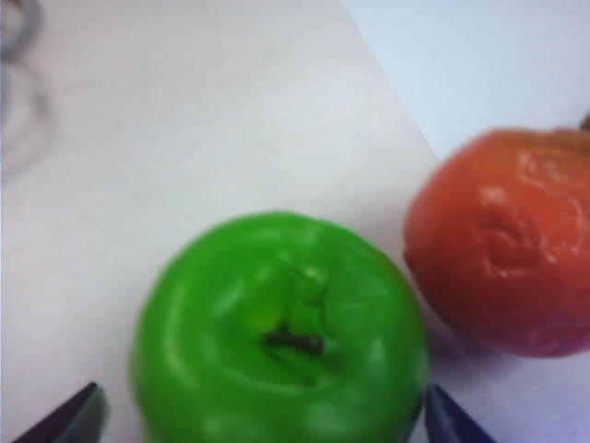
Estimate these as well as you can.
The Euclidean distance from the gripper fingertips to the orange fruit @ (496, 231) is 7.4 centimeters.
